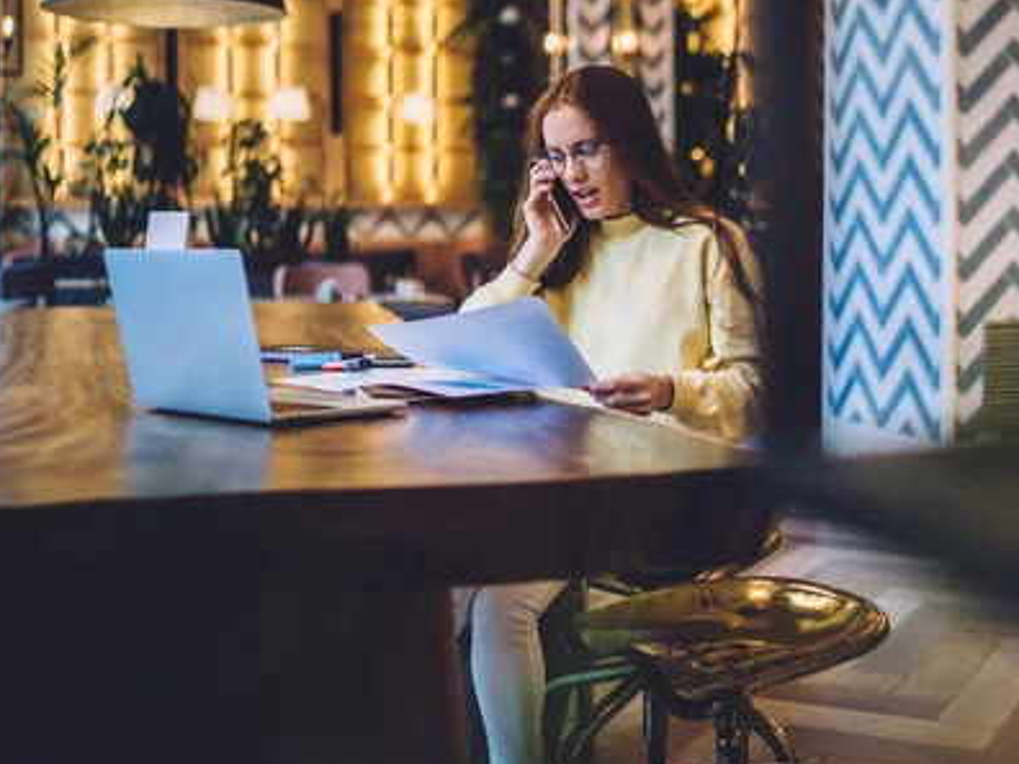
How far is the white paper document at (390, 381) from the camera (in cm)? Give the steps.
Edges: (279, 377), (532, 392)
Physical span ≈ 30.1 cm
Span in pixels = √((532 - 279)² + (392 - 377)²) = 253 px
Focal length ≈ 1380 px
Distance = focal length × physical span / span in pixels = 1380 × 30.1 / 253 = 164.2 cm
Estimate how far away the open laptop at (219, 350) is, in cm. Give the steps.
Edges: (135, 403), (401, 403)
Physical span ≈ 24.7 cm
Span in pixels = 401 - 135 = 266 px
Distance = focal length × physical span / span in pixels = 1380 × 24.7 / 266 = 128.1 cm
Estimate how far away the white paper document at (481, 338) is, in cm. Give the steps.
Edges: (378, 339), (571, 341)
Physical span ≈ 21.1 cm
Span in pixels = √((571 - 378)² + (341 - 339)²) = 193 px
Distance = focal length × physical span / span in pixels = 1380 × 21.1 / 193 = 150.9 cm
